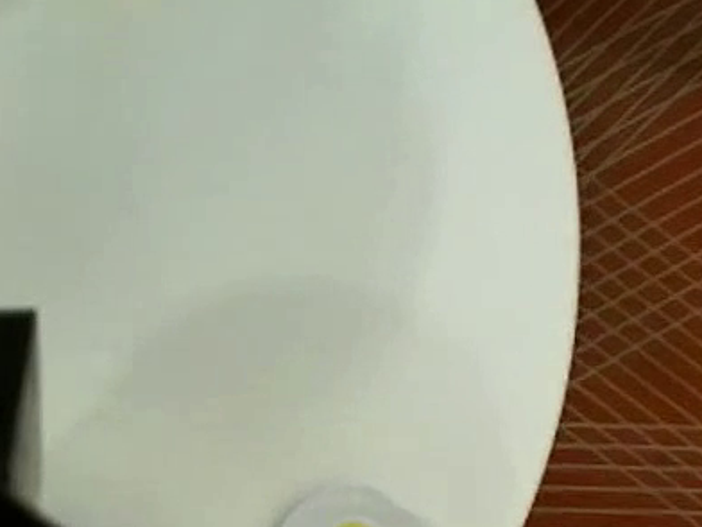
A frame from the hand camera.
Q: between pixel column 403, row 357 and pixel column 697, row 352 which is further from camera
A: Pixel column 697, row 352.
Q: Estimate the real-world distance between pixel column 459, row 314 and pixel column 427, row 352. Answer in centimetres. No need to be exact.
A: About 2cm.
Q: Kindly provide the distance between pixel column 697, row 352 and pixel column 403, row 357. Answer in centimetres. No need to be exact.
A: About 37cm.
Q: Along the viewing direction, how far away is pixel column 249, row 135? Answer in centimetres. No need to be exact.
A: About 56cm.
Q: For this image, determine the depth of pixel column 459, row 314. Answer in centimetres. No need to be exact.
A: About 59cm.
